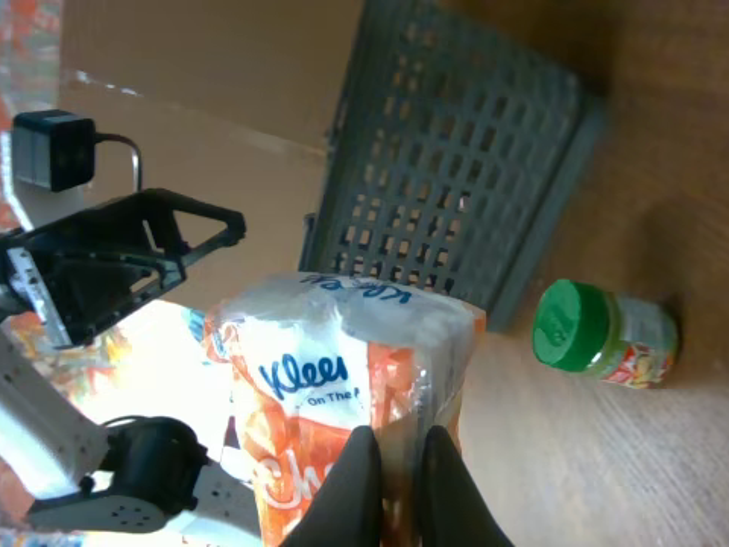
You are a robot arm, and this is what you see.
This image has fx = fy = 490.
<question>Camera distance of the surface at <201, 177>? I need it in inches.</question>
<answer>38.1</answer>
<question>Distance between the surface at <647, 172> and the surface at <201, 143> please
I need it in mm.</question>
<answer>782</answer>
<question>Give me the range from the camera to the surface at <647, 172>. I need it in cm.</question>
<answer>42.5</answer>
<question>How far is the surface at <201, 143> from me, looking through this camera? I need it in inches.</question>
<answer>37.3</answer>
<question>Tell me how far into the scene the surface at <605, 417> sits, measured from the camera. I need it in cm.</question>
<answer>39.8</answer>
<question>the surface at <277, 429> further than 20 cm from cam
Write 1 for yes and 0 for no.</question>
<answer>0</answer>
